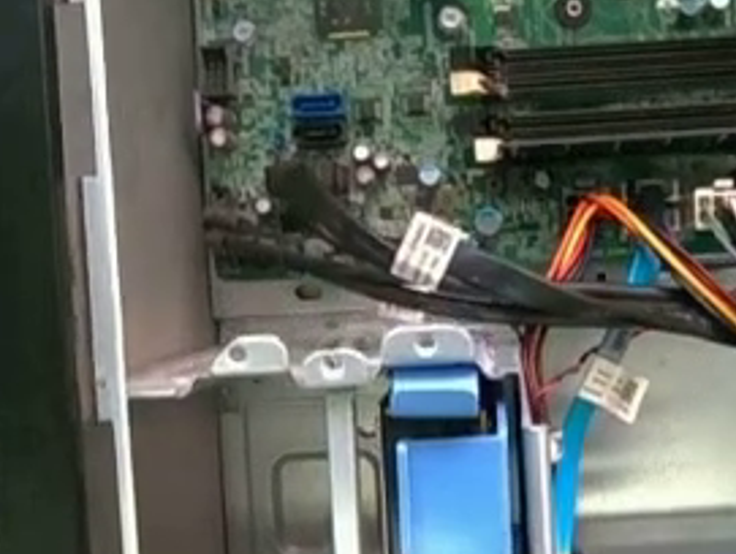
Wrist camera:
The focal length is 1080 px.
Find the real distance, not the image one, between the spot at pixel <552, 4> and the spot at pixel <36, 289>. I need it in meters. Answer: 0.209 m.
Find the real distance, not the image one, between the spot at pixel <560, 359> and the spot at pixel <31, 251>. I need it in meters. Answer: 0.164 m.
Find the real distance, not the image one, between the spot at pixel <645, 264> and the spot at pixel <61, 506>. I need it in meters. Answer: 0.178 m.
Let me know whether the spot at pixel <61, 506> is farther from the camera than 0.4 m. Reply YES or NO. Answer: NO.
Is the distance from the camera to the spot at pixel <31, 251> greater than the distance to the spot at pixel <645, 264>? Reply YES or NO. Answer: NO.
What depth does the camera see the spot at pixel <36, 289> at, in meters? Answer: 0.197 m.
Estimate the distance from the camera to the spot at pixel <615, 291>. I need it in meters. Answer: 0.293 m.
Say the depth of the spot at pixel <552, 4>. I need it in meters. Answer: 0.344 m.
